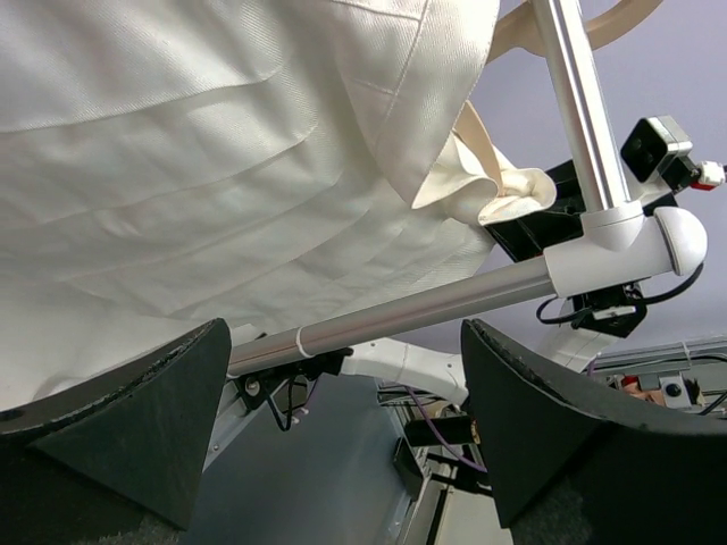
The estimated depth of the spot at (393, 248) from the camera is 349 mm.
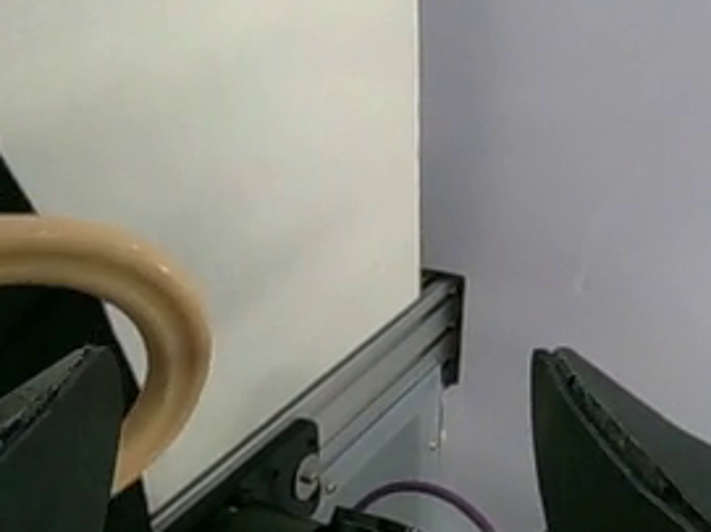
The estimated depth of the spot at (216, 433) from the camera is 571 mm.
